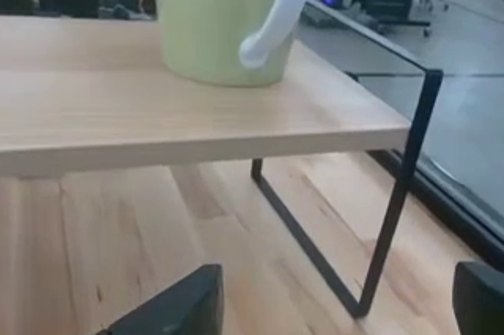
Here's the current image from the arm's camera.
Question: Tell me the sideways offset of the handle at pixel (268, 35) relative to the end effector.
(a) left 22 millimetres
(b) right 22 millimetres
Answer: a

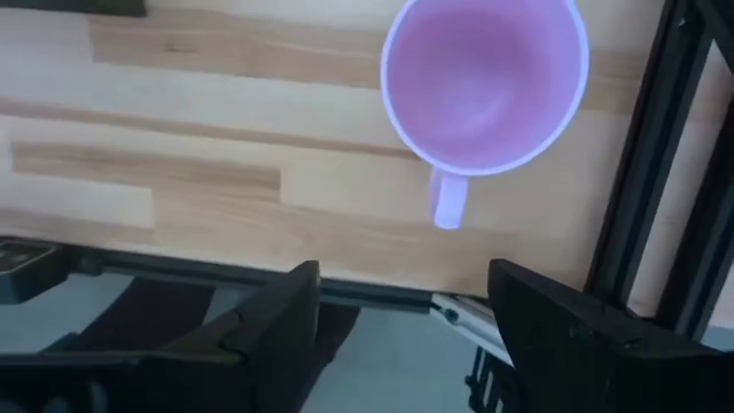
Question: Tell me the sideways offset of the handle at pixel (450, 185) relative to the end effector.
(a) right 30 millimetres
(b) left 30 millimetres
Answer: a

